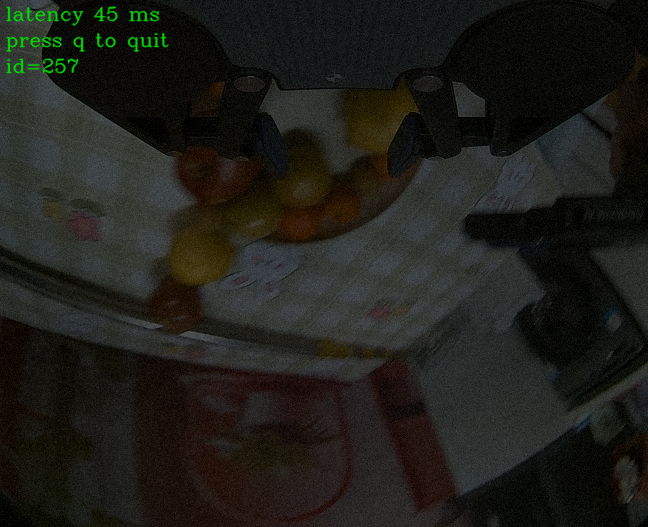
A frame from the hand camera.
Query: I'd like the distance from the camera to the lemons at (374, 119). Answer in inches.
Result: 7.6
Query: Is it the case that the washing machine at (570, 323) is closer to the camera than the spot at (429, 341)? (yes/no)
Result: no
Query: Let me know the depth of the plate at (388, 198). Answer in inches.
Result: 10.7
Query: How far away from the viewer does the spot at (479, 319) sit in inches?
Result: 46.7
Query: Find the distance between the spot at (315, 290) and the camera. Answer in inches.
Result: 15.0
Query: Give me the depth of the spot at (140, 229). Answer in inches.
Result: 10.0
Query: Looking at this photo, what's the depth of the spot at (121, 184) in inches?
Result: 8.5
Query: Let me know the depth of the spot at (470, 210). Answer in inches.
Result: 13.7
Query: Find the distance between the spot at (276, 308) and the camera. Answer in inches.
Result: 15.4
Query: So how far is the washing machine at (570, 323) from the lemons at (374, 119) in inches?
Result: 57.5
